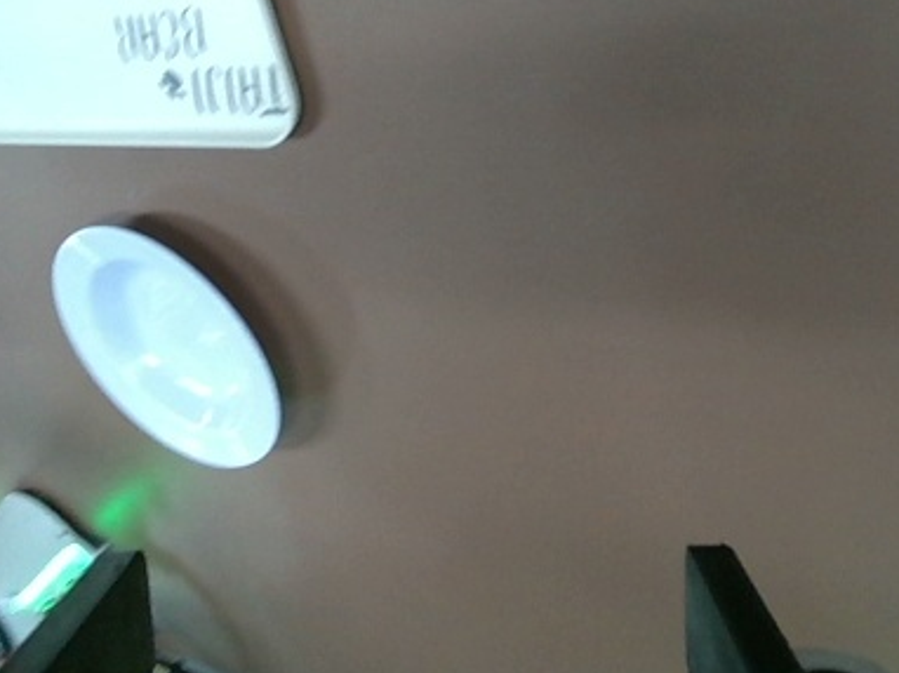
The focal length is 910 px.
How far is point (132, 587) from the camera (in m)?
0.14
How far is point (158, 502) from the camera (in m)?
0.91
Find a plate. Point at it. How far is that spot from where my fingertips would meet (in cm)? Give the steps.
Where the fingertips would meet: at (420, 561), depth ≈ 16.4 cm
Plate: at (158, 337), depth ≈ 72.5 cm
Forward = object depth − fingertip depth = 72.5 − 16.4 = 56.1 cm
Right of the fingertips ≈ -24.6 cm
Down from the fingertips ≈ 2.6 cm
Distance = √(forward² + right² + down²) = √(56.1² + (-24.6)² + 2.6²) = 61.3 cm
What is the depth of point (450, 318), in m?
0.56
